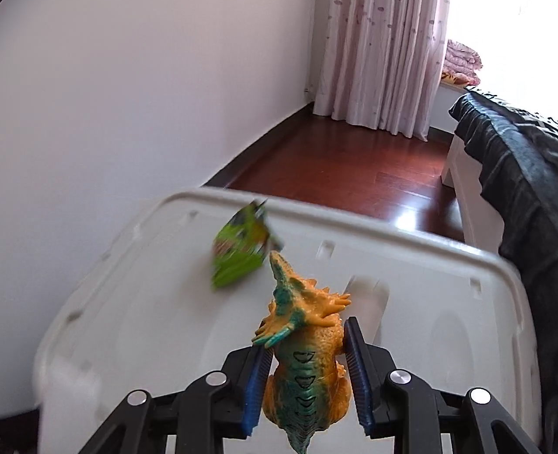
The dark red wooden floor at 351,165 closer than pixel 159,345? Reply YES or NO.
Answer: NO
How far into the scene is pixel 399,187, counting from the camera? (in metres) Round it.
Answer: Depth: 1.18 metres.
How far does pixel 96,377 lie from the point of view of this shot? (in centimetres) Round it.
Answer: It's roughly 22 centimetres from the lens.
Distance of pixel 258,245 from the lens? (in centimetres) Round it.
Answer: About 32 centimetres from the camera.
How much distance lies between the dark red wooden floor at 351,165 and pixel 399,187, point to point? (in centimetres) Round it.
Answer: I'd say 28 centimetres.
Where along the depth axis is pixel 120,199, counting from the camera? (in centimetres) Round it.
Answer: That's 65 centimetres.
